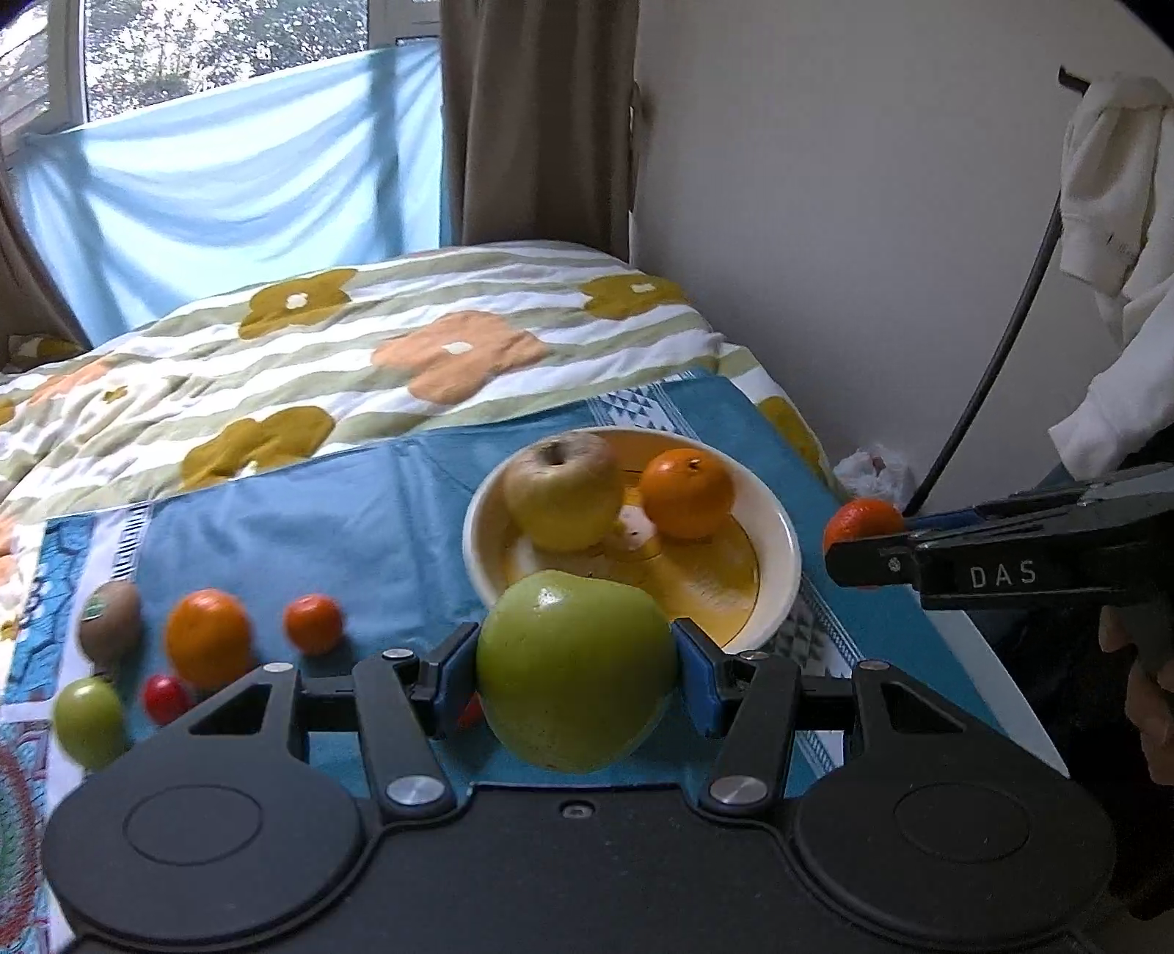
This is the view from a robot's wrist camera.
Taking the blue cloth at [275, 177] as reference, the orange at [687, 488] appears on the right side in the photo.
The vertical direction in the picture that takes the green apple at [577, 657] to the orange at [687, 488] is up.
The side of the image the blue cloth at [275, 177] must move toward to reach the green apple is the right.
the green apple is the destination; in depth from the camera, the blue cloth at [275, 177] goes closer
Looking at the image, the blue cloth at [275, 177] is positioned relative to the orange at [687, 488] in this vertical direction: up.
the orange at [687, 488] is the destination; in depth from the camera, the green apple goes farther
